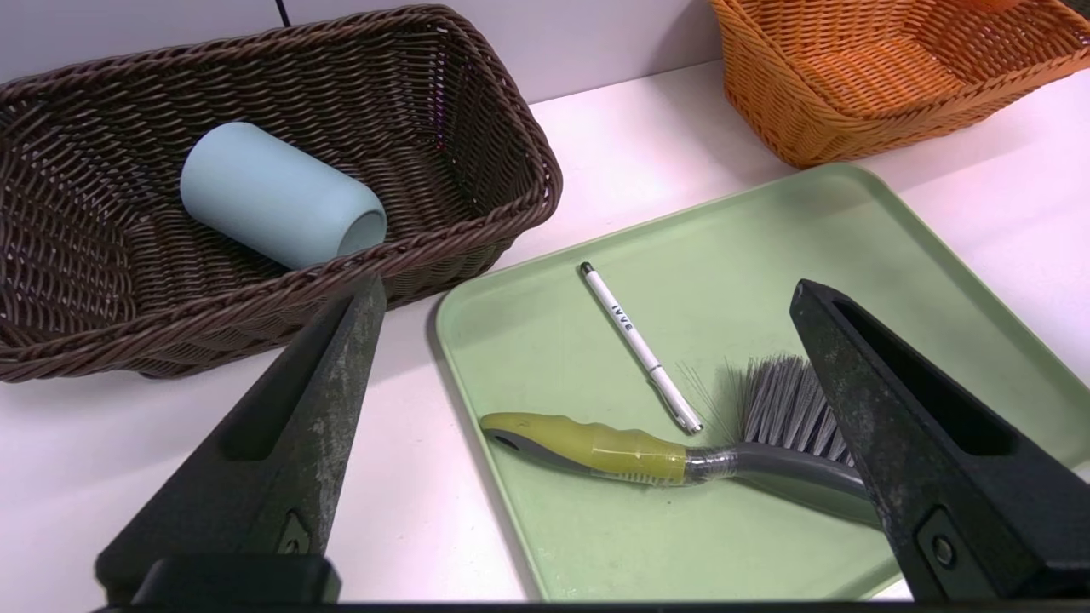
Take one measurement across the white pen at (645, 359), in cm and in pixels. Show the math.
Physical size ≈ 13.6 cm
Edges: (580, 266), (696, 431)
Size in the image = √((696 − 580)² + (431 − 266)²) = 202 px
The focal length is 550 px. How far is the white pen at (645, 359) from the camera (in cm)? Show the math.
Distance = focal length × physical size ÷ size in the image = 550 × 13.6 ÷ 202 = 37.0 cm
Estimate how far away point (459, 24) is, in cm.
36.7
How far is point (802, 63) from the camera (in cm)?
53.0
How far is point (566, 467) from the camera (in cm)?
31.1
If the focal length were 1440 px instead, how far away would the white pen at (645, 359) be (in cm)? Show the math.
Distance = focal length × physical size ÷ size in the image = 1440 × 13.6 ÷ 202 = 97.0 cm
